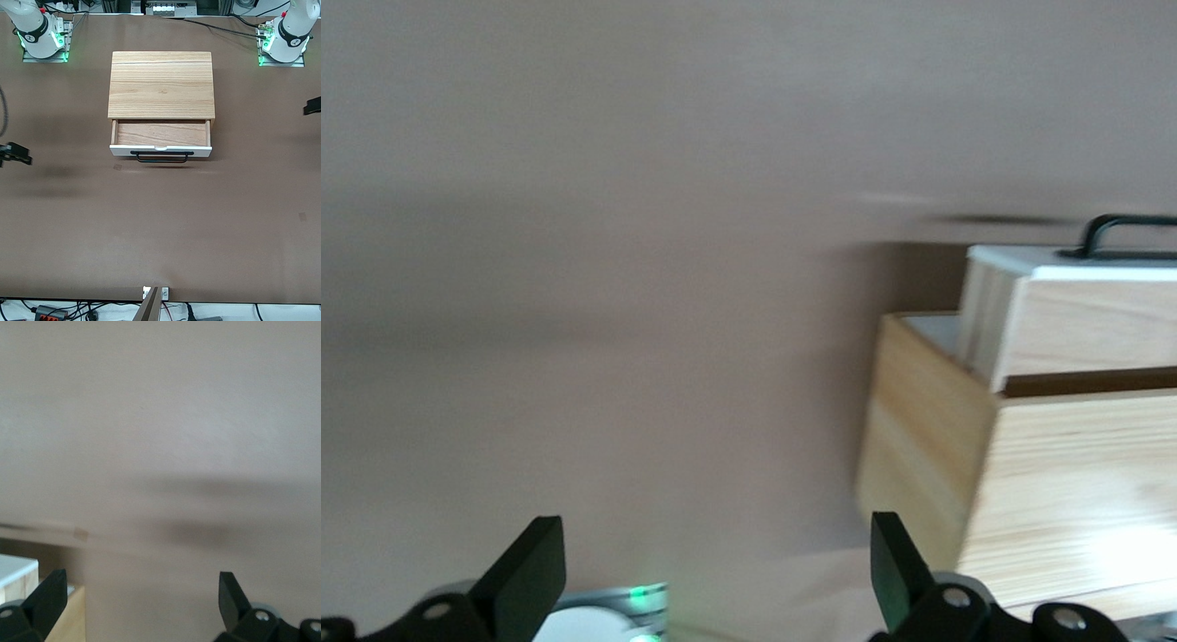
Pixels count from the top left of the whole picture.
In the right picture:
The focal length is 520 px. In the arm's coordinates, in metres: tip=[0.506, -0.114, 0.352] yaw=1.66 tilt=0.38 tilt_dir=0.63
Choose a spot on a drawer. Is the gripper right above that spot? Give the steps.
Drawer: at (1070, 321)
Spot straight below the gripper: (663, 246)
Offset right in the picture ≈ 0.322 m
Offset up in the picture ≈ -0.048 m
Picture right, in the arm's axes = (cos(yaw), sin(yaw)) = (cos(1.66), sin(1.66)) = (-0.089, 0.996)
Picture up, in the arm's axes = (-sin(yaw), cos(yaw)) = (-0.996, -0.089)
Move = offset right × picture right + offset up × picture up = 0.322 × (-0.089, 0.996) + (-0.048) × (-0.996, -0.089) = (0.019, 0.325) m
New position = tip + move = (0.506, -0.114) + (0.019, 0.325) = (0.525, 0.211) m
Length of the move = √(0.019² + 0.325²) = 0.326 m
Lined up (within 0.02 m)? 0.326 ≥ 0.02, so no
